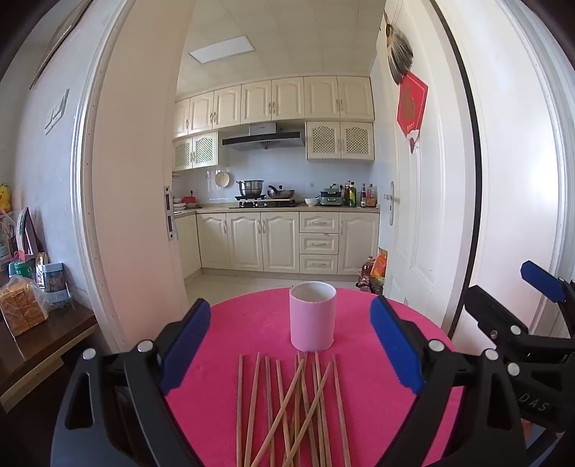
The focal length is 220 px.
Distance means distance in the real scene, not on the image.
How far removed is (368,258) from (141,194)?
2030 millimetres

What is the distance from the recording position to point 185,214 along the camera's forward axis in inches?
89.17

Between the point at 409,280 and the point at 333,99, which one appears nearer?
the point at 409,280

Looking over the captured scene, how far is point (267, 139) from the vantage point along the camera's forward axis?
2.27 metres

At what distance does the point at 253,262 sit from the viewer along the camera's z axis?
2.50 meters

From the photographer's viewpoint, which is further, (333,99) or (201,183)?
(201,183)

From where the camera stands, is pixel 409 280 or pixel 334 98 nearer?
pixel 409 280

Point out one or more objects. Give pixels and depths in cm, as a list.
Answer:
- wooden chopsticks (283,408): 22.9 cm
- pink cloth (252,323): 45.3 cm
- white door (413,216): 84.1 cm
- pink cylindrical holder (313,316): 34.3 cm

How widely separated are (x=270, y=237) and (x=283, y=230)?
171 millimetres

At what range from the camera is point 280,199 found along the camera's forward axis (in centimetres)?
245.8

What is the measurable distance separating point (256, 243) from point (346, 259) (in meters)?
0.99

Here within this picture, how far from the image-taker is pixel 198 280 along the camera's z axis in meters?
2.43

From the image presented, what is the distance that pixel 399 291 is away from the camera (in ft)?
3.28

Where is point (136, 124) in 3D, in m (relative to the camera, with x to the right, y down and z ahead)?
(-0.341, -0.260, 0.357)

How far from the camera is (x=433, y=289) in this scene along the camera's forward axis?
60.6 centimetres

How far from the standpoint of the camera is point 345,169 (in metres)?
2.51

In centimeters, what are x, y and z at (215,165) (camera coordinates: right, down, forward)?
(-95.0, -95.9, 261.4)

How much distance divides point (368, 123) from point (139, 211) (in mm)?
2460
